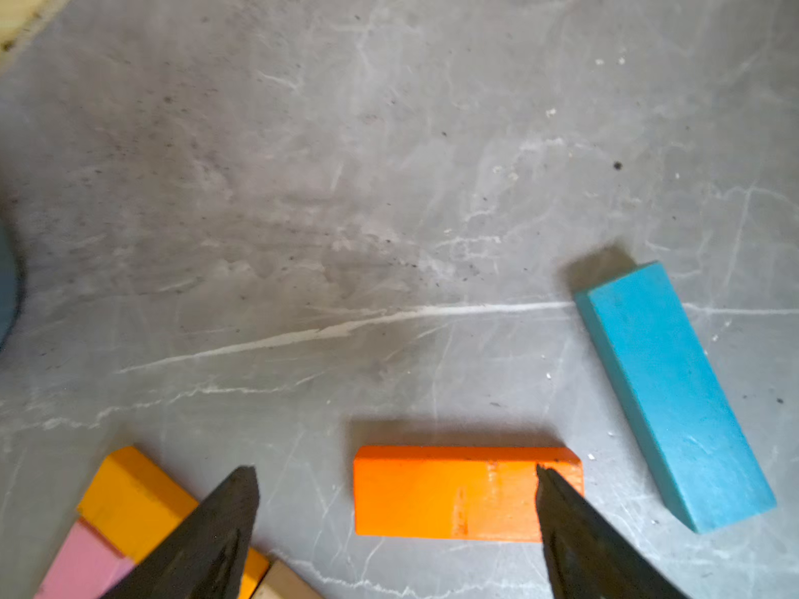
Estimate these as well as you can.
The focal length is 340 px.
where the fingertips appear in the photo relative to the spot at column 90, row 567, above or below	above
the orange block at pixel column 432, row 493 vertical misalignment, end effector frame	down 1.6 inches
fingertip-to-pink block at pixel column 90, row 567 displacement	left 5.3 inches, then down 3.3 inches, then forward 0.9 inches
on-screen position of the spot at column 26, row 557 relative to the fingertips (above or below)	below
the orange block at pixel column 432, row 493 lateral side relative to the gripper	right
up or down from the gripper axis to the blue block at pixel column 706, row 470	down
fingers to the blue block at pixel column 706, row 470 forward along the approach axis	0.9 inches
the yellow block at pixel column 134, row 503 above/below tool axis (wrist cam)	down 2.3 inches
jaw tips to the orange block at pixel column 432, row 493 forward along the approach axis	1.0 inches
